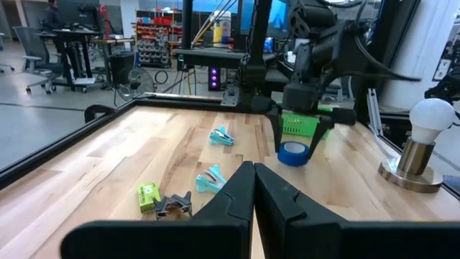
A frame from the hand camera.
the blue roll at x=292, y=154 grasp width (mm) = 55
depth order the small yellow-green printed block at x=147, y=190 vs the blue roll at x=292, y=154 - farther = blue roll
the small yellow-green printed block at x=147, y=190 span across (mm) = 28
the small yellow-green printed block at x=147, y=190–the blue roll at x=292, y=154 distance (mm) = 271
